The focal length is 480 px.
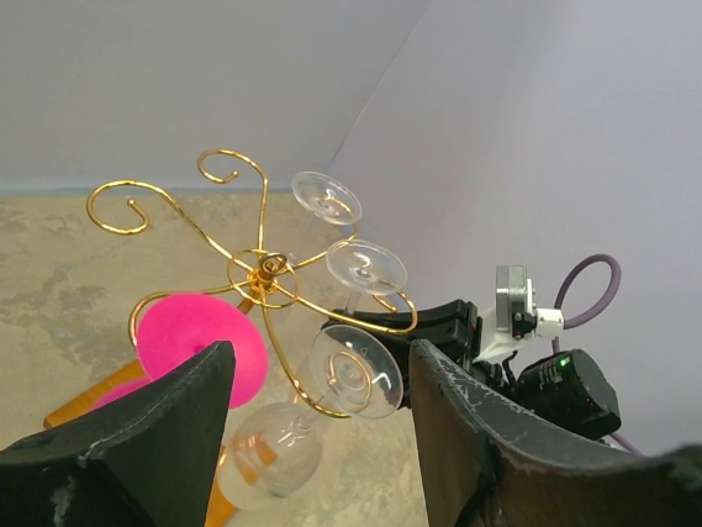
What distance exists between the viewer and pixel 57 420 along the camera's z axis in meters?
0.49

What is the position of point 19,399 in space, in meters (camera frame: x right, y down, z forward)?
(-0.357, 0.146, 0.506)

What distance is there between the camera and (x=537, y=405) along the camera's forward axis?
39.2 centimetres

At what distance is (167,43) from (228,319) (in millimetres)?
544

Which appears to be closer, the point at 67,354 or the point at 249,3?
the point at 67,354

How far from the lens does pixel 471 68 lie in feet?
2.76

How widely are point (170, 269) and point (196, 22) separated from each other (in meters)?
0.36

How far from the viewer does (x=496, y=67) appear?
0.81m

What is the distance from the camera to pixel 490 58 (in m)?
0.82

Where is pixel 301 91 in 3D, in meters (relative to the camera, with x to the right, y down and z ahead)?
(-0.091, -0.314, 0.881)

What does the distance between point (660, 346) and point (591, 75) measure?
41.1cm

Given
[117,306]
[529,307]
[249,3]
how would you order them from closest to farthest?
[529,307] < [117,306] < [249,3]

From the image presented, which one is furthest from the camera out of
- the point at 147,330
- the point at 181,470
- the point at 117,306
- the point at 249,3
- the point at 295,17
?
the point at 295,17

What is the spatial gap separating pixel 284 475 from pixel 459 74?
2.442ft

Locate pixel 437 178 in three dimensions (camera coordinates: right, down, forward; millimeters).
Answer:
(164, -161, 914)

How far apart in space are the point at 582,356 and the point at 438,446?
34.1cm

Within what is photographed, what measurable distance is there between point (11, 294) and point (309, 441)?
0.45 metres

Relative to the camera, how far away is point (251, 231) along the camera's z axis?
89.0 centimetres

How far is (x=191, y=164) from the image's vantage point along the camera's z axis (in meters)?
0.86

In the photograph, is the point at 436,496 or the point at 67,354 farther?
the point at 67,354

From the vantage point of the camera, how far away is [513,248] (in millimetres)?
827

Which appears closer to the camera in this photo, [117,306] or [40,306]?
[40,306]

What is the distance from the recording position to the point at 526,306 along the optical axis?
0.36 meters
